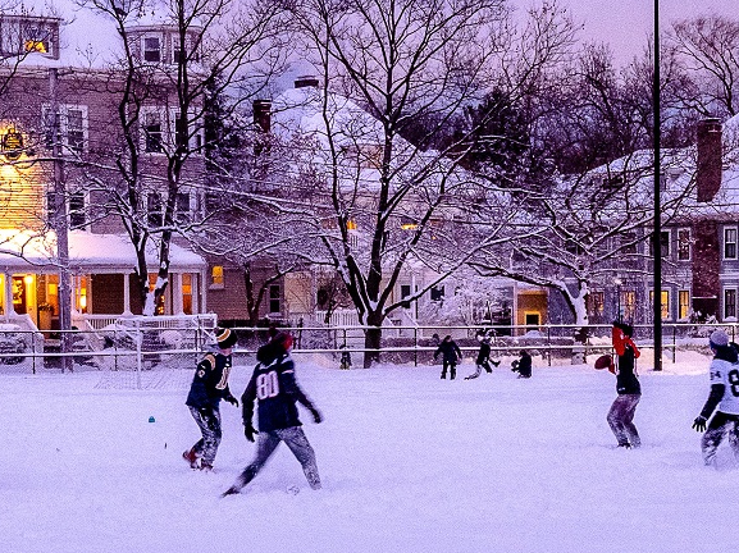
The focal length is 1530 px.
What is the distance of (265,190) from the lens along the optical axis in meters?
42.7

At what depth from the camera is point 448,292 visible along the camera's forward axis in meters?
55.3

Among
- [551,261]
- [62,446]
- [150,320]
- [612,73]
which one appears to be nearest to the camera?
[62,446]

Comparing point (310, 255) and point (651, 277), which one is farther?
point (651, 277)

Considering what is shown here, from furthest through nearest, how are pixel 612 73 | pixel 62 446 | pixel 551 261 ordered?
pixel 612 73 → pixel 551 261 → pixel 62 446

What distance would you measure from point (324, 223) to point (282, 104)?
350 cm

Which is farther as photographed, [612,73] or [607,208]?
[612,73]

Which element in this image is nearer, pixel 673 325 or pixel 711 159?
pixel 673 325

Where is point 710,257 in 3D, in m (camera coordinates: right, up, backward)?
(13.76, 0.77, -62.48)

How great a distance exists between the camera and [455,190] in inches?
1629

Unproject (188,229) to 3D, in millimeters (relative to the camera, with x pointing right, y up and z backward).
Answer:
(-4886, 1261, -41177)

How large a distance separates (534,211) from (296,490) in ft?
104

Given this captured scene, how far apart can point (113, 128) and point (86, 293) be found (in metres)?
5.68

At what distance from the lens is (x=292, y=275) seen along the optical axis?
187 feet

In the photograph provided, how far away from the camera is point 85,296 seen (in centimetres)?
4870

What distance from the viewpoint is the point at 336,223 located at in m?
41.9

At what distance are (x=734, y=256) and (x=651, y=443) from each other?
4482cm

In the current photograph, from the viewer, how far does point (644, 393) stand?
2816 cm

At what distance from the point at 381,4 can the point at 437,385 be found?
1247cm

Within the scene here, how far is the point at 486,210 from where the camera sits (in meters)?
42.9

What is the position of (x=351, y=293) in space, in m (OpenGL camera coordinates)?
(-0.48, -0.46, -41.21)

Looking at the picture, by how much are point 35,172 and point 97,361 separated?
9.66 m

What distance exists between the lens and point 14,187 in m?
45.8
